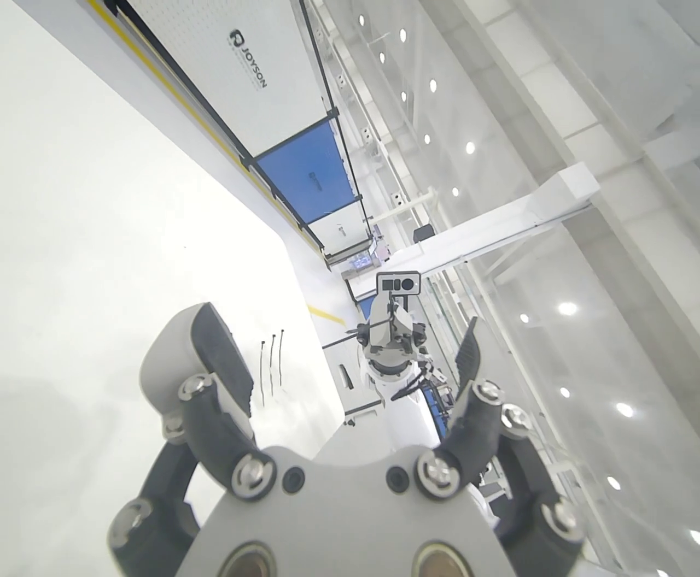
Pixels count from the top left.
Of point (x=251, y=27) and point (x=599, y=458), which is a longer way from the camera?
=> Point (x=599, y=458).
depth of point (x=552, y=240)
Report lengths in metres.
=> 3.15 m.
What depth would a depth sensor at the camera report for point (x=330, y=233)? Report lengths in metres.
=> 3.12 m.
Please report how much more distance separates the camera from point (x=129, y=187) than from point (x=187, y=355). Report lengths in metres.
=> 0.21 m.
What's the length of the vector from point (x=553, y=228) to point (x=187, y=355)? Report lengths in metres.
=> 4.13 m.
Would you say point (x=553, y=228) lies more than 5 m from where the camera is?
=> Nope.
